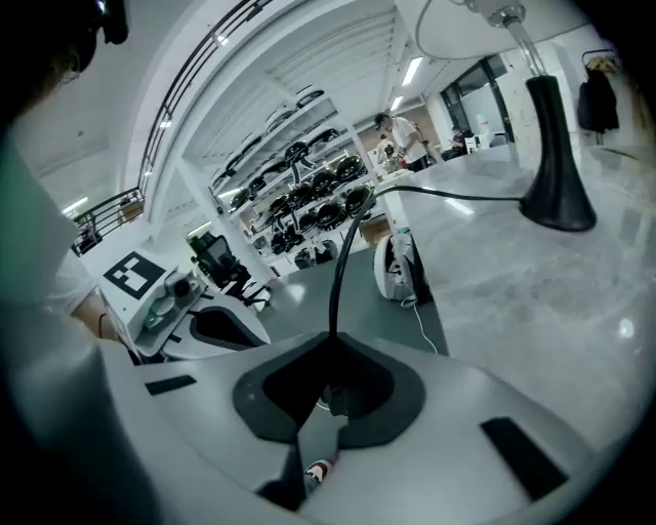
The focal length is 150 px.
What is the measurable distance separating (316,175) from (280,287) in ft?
5.007

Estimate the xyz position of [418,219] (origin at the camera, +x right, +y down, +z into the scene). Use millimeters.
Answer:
(128, -58, 213)

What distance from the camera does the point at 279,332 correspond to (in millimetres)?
1313

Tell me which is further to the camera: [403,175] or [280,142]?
[403,175]

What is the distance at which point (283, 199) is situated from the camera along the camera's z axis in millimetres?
1928

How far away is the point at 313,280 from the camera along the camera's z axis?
1802 mm

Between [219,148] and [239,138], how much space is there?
1.466ft

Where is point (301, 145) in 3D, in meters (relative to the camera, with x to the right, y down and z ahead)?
(-0.329, -1.193, 1.404)

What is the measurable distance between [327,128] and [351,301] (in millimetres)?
1565

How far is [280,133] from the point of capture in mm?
1319

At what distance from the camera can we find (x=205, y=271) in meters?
1.748

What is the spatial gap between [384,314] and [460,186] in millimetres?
876

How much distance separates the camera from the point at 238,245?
2087 millimetres

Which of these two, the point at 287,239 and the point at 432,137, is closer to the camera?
the point at 287,239

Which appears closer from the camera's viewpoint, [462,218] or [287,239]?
[462,218]

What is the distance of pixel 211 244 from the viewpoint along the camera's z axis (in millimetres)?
1725

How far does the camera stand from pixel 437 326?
0.698m

